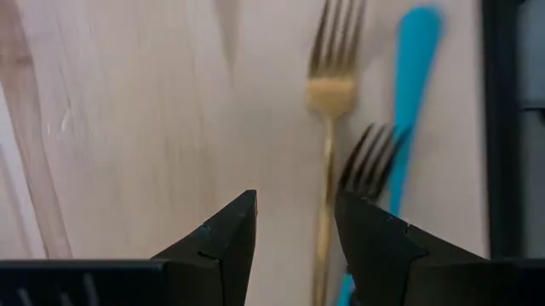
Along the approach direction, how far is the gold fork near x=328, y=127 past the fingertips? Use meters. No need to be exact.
0.04

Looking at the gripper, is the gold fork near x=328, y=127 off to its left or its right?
right

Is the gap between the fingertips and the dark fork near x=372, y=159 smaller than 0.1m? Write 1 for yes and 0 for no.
1

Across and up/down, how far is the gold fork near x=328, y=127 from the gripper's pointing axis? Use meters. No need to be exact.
0.02 right, 0.02 up

